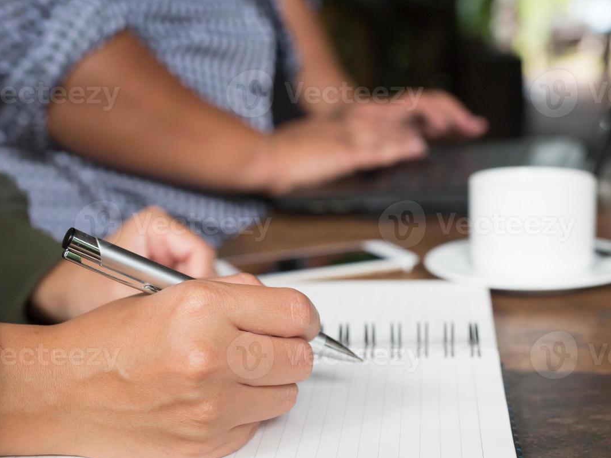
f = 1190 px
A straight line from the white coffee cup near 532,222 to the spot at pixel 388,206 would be 20 cm long.
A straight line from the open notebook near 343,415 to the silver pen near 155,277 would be 10 cm long.
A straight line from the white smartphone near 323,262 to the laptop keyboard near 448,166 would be 21 cm long.
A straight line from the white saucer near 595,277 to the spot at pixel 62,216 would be 36 cm long.
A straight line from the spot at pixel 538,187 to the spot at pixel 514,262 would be 4 cm long.
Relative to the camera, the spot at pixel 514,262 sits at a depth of 67 cm.
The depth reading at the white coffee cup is 66 cm.
